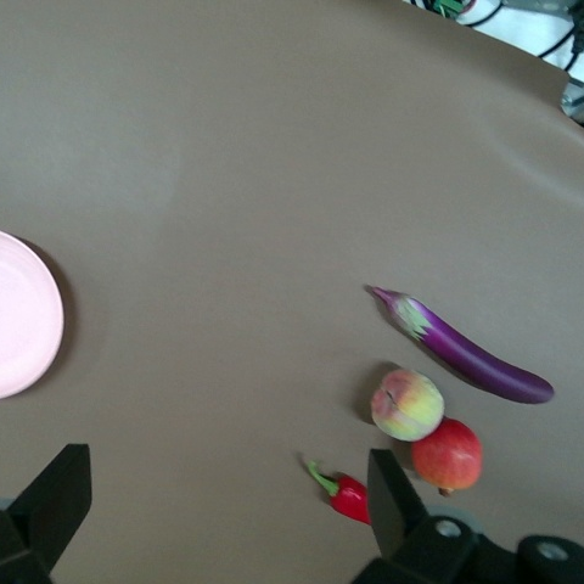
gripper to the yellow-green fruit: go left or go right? Right
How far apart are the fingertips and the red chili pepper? 0.441m
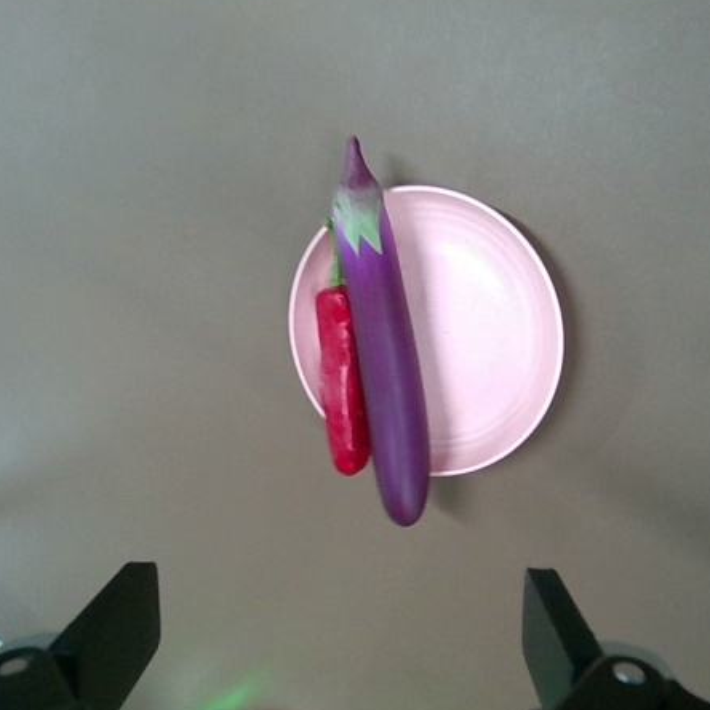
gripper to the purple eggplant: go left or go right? Right
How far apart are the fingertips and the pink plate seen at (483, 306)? 0.280m
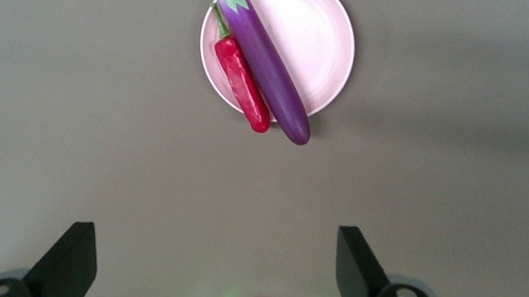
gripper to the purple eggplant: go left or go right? Right
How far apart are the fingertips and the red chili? 0.378m
